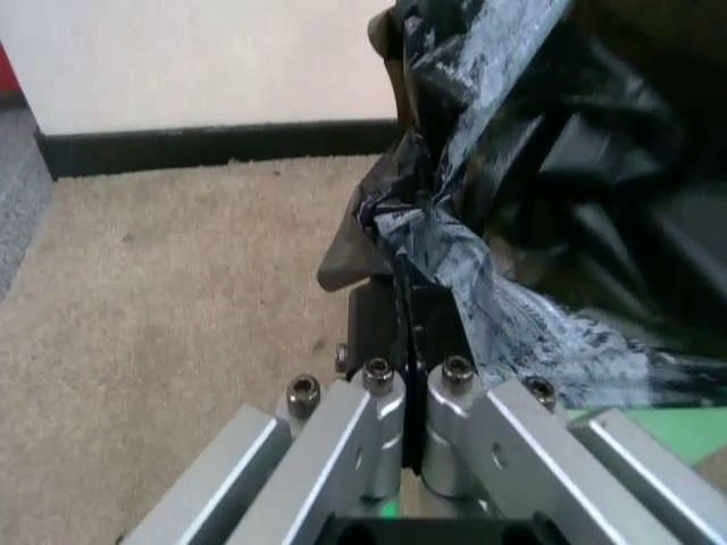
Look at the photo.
how far away is the spot at x=435, y=374 from the camera in this shot
Report lengths in centimetres.
9.4 cm
Guess how far the spot at x=516, y=421 is from the lens. Report lengths in centimetres.
7.2 cm
Along the viewing direction, how far away is the spot at x=181, y=246? Report lengths in centimetres.
52.1 cm
The spot at x=64, y=414 or the spot at x=280, y=187: which one is farther away from the camera?
the spot at x=280, y=187
What distance is the spot at x=174, y=40 from the camera at? Report lengths in centimetres.
51.5 cm
